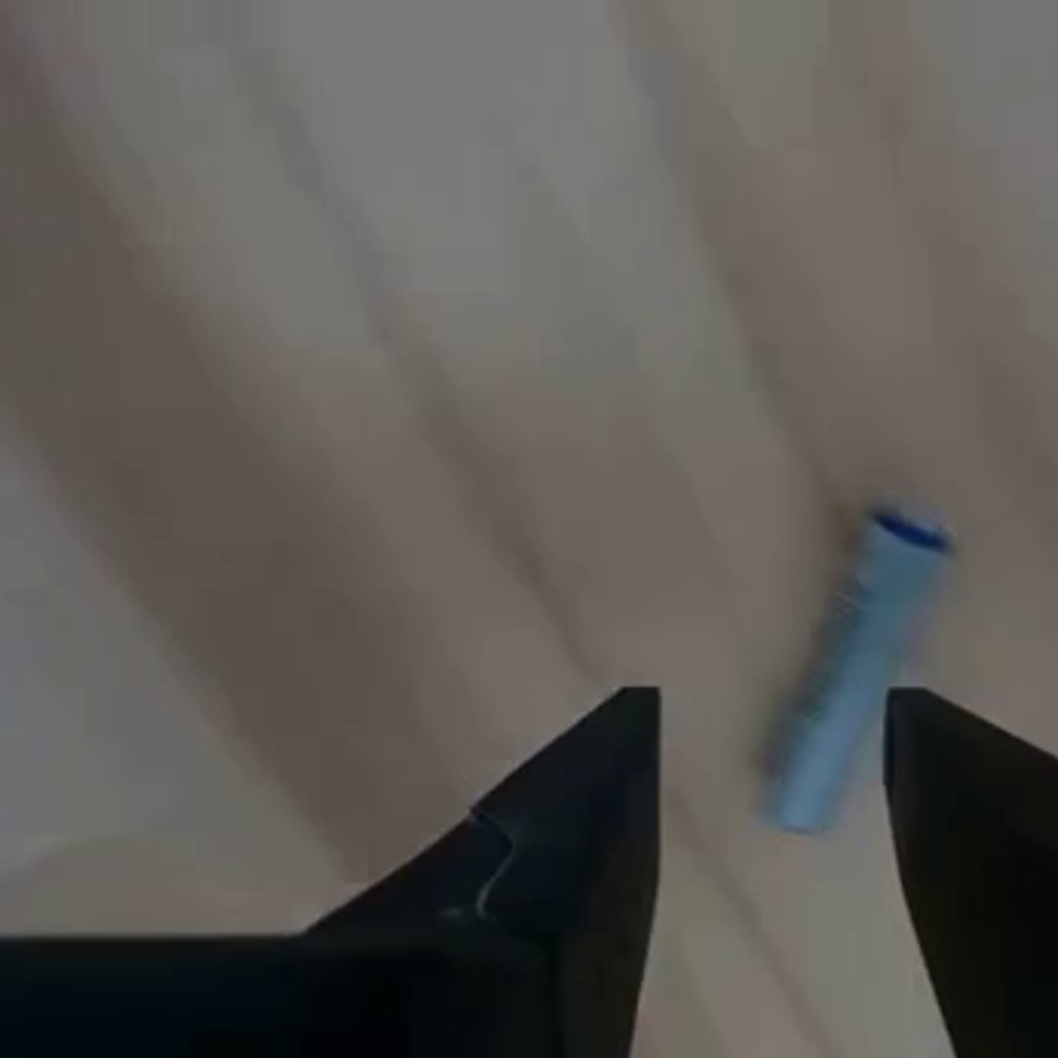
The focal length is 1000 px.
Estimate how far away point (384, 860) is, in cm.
14.5
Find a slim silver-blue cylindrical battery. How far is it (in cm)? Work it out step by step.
Pixel: (823, 746)
Endpoints: (788, 830), (918, 518)
Size in the image = √((918 - 788)² + (830 - 518)²) = 338 px
Actual size ≈ 4.8 cm
Depth = focal length · actual size / size in the image = 1000 · 4.8 / 338 = 14.2 cm
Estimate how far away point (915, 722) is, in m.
0.096
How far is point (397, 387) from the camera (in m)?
0.124
